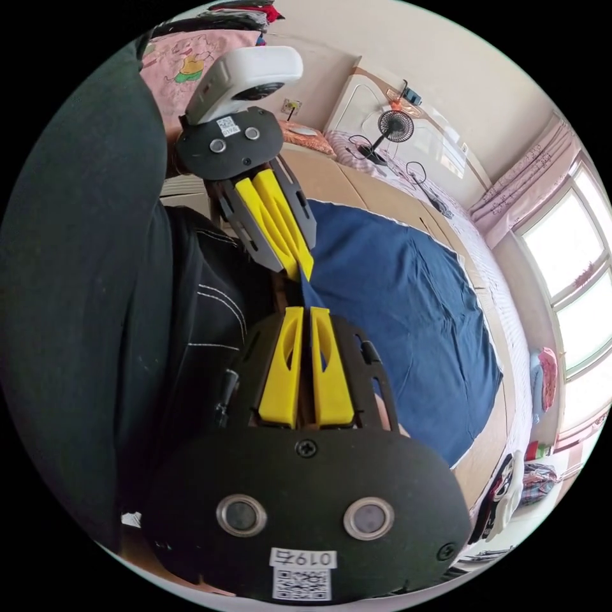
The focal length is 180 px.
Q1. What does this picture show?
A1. It shows a fisheye view of two black and yellow grippers at the edge of a blue cloth laid out on a bed.

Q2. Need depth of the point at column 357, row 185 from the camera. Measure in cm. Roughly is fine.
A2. Approx. 59 cm

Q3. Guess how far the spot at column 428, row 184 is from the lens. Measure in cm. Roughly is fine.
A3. Approx. 131 cm

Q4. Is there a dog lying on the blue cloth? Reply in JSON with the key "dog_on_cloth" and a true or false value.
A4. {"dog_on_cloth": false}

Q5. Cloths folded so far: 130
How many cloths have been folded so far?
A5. 130 cloths

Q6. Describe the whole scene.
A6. Two black grippers with yellow fingers are held over a bed in a bright room, next to a person in dark clothing. A dark blue cloth is spread out on a tan surface on the bed, and the grippers are at its edge. A small black fan stands near the headboard, and there are pink curtains by the window.

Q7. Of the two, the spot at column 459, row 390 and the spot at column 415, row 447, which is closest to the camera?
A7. The spot at column 415, row 447

